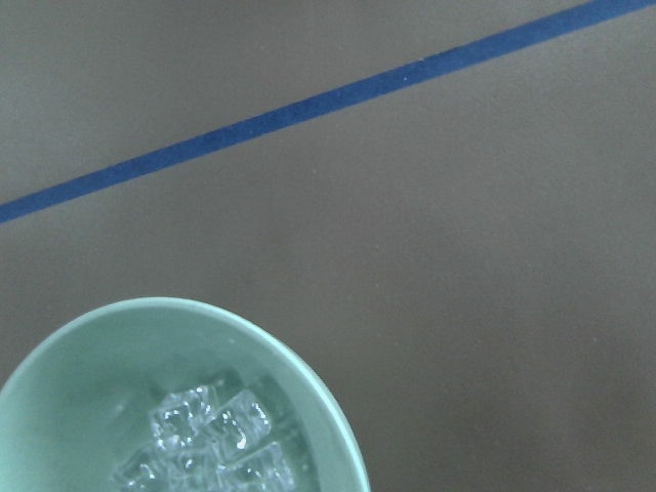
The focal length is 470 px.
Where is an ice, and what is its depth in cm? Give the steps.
Position in the image: (242, 424)
Opposite edges: (213, 446), (263, 407)
Size in pixels = sqrt((263 - 213)^2 + (446 - 407)^2) = 63 px
Physical size: about 2.4 cm
Depth = focal length * physical size / size in pixels = 470 * 2.4 / 63 = 17.9 cm
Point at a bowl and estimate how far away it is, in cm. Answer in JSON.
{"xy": [76, 402], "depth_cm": 17.6}
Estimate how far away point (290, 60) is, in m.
0.213
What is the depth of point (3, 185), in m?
0.244
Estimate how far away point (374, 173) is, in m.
0.196
